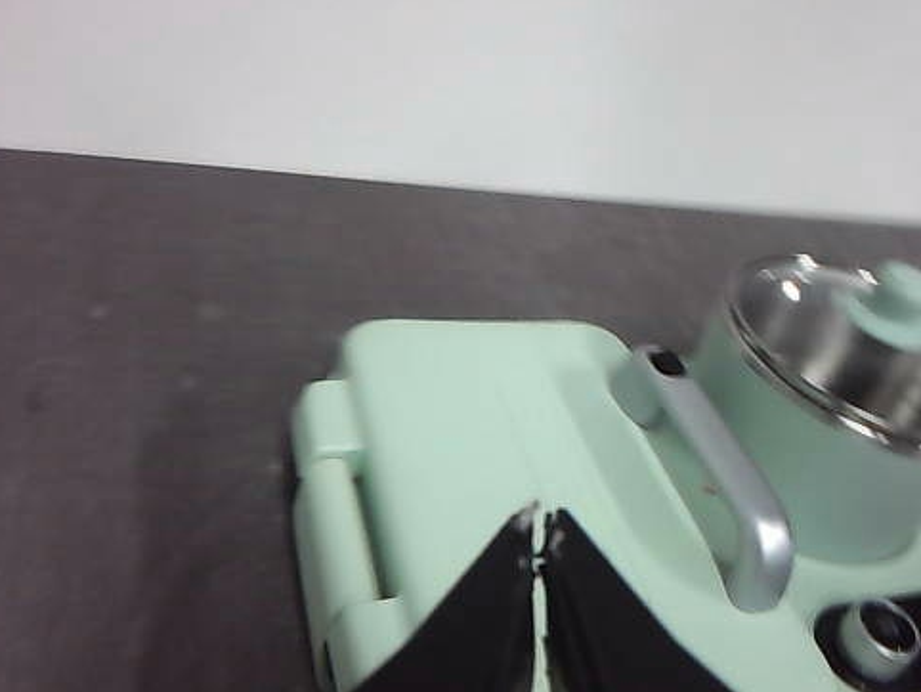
Along the direction of approach, how far does the lid lie ahead of the tips? Use millimeters. Digits only.
332
From the jaws, how far left or right is the lid? Use millimeters. Digits only. Positive means right.
+168
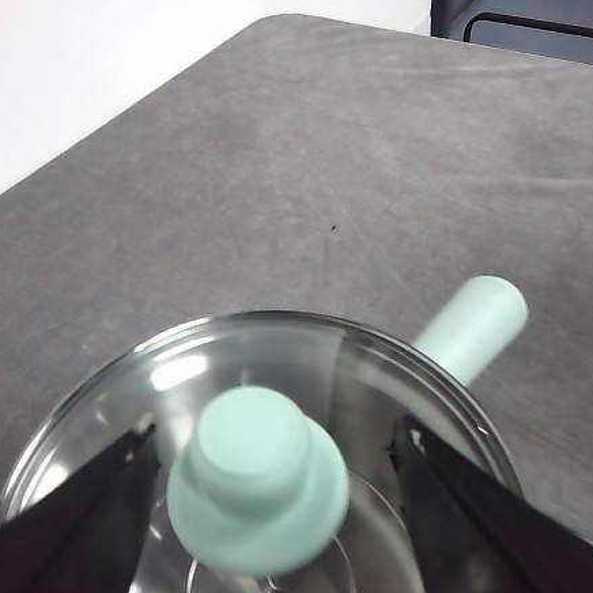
Along the direction of approach, how far does the lid located at <351, 377> lie ahead of the tips? Use millimeters. Digits only.
104
From the jaws, how far left or right is the lid located at <351, 377>? Use millimeters. Digits only. Count right as positive.
+28
